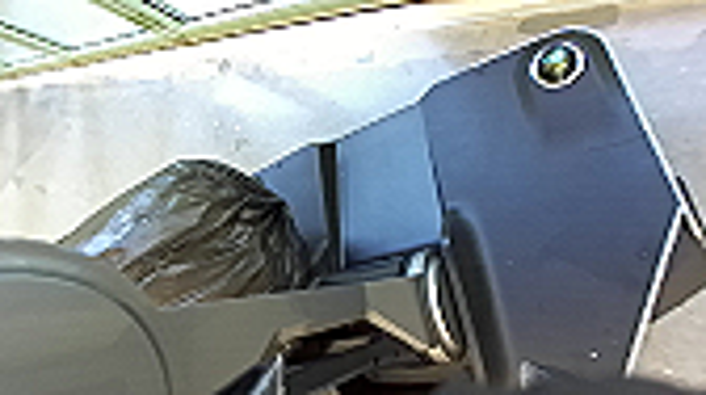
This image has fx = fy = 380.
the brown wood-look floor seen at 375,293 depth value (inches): not found
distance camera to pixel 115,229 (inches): 15.1
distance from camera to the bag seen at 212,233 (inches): 15.5
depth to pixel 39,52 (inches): 71.9
